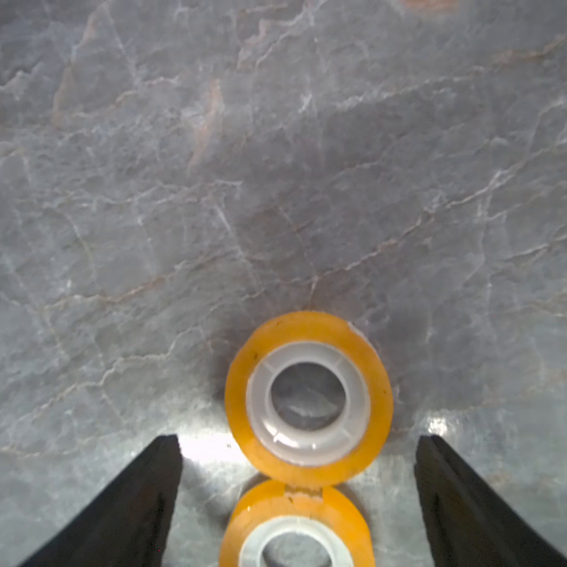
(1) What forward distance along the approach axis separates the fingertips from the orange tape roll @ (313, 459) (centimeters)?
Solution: Looks like 0.8cm.
